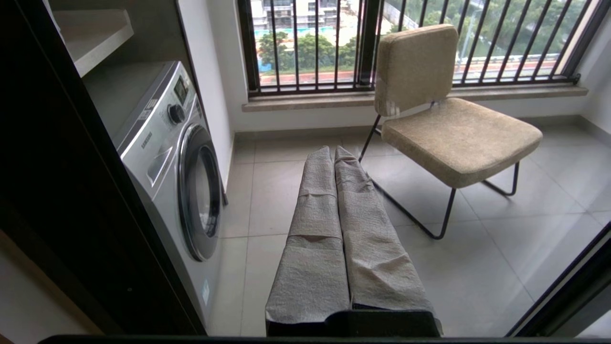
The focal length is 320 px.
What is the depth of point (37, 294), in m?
0.432
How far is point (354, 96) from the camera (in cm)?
202.5
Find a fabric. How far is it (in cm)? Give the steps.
Location: (463, 140)
Endpoints: (393, 119), (513, 164)
Apparent size = sqrt((513 - 393)^2 + (164 - 119)^2) = 128 px
Physical size: about 56.9 cm
Distance from the camera = focal length * physical size / apparent size = 320 * 56.9 / 128 = 142.2 cm
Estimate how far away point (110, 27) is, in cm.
102.4
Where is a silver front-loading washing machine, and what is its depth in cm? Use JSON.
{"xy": [143, 94], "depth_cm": 87.1}
